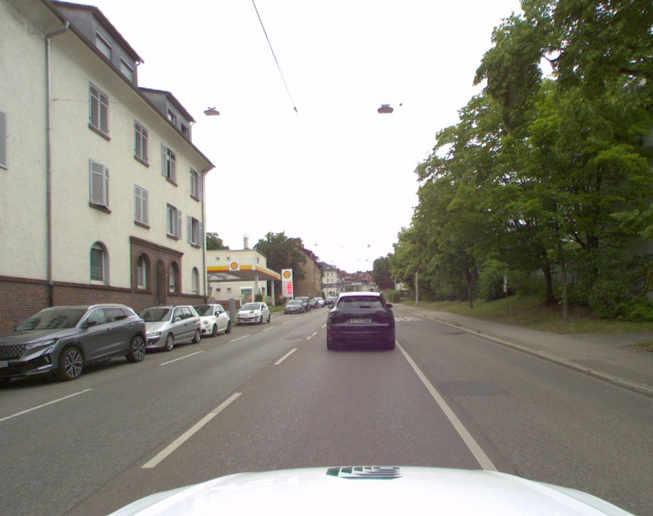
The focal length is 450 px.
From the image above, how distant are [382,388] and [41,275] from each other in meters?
13.3

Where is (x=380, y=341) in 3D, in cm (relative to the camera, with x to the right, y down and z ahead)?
(151, 229, 1217)

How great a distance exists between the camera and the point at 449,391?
701 cm

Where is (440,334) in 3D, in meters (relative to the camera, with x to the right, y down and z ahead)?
(4.39, 2.91, 16.75)

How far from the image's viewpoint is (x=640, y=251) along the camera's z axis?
19117 mm

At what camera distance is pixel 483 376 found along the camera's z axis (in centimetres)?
814

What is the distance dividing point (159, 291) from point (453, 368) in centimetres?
1927

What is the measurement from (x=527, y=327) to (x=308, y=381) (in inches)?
465

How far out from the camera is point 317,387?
24.6 feet

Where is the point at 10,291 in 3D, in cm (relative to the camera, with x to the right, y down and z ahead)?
(-942, 103, 1424)

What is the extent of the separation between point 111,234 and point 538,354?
690 inches

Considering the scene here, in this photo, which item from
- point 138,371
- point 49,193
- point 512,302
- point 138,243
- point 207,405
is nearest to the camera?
point 207,405

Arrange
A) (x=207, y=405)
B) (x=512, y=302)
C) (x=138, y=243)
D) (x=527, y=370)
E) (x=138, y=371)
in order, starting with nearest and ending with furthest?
(x=207, y=405)
(x=527, y=370)
(x=138, y=371)
(x=138, y=243)
(x=512, y=302)

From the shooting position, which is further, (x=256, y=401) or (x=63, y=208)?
(x=63, y=208)

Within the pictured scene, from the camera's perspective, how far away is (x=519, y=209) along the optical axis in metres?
18.5

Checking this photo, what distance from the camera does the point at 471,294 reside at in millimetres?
37532

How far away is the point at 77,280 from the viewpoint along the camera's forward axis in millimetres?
17449

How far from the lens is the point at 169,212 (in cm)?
2699

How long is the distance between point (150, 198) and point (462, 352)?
1836cm

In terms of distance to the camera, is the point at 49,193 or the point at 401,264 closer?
the point at 49,193

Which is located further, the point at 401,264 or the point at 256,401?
the point at 401,264

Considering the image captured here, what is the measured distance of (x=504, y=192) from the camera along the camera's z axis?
57.5ft

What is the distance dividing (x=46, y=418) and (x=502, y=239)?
19.2 meters
